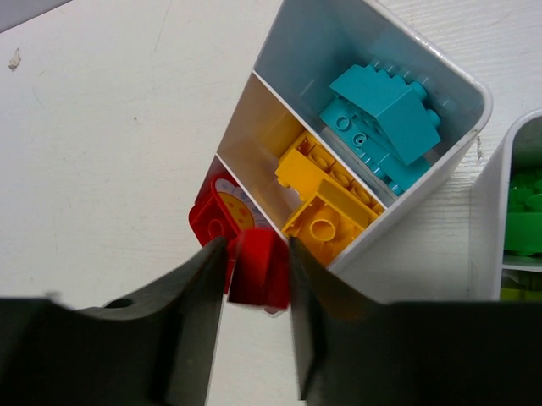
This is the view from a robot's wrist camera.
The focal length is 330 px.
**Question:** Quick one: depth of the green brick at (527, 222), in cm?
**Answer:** Approximately 13.6 cm.

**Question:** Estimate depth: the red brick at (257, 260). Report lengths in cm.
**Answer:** About 14.0 cm from the camera.

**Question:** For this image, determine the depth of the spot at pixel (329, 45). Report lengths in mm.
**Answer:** Its depth is about 176 mm.

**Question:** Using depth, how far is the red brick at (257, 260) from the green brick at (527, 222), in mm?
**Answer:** Around 113 mm, point to point.

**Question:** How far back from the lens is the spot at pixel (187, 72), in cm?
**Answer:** I'd estimate 32.6 cm.

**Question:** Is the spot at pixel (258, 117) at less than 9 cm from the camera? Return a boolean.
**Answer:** False

